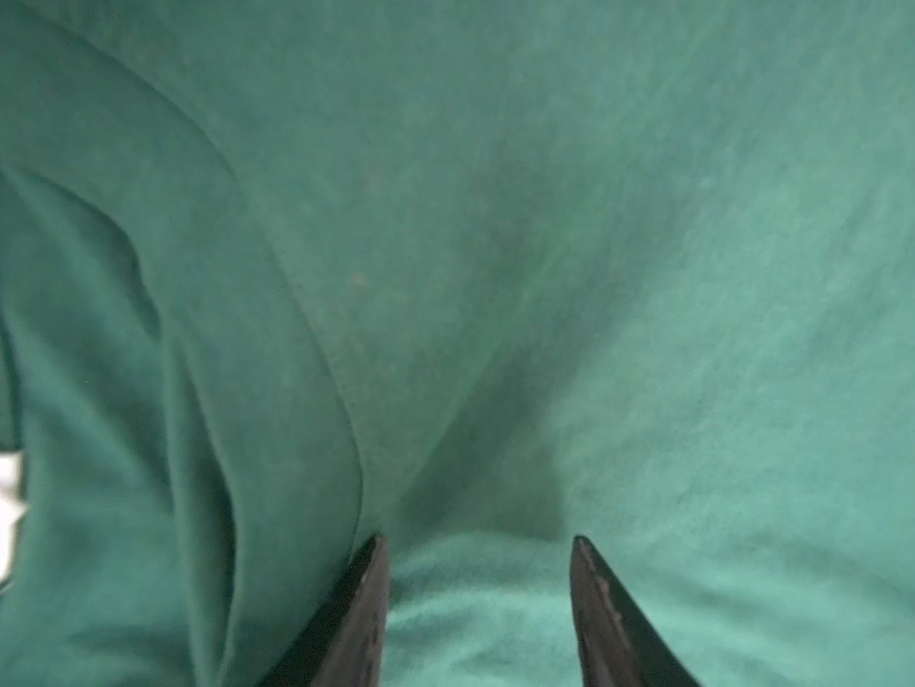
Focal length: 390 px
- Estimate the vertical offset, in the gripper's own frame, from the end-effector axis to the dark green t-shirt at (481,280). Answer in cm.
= up 5.8
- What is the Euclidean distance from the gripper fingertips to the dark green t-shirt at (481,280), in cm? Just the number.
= 6.5
